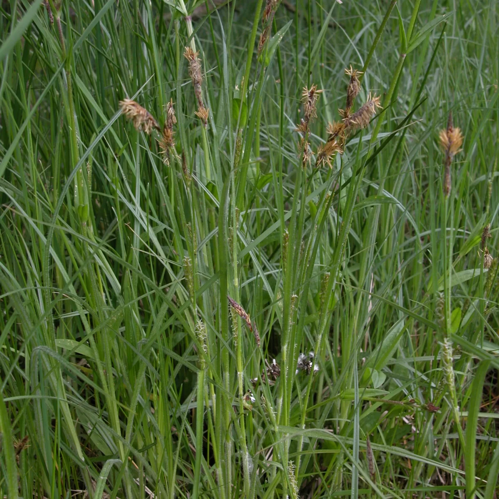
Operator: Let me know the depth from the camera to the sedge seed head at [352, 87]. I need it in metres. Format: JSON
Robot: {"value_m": 0.372}
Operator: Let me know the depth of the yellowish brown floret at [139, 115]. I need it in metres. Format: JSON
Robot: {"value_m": 0.315}
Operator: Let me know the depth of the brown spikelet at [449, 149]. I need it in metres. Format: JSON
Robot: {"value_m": 0.309}
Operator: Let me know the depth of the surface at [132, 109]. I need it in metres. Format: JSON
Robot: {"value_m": 0.313}
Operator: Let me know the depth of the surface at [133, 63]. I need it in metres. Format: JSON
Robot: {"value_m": 0.548}
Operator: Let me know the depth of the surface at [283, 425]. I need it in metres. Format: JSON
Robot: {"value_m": 0.413}
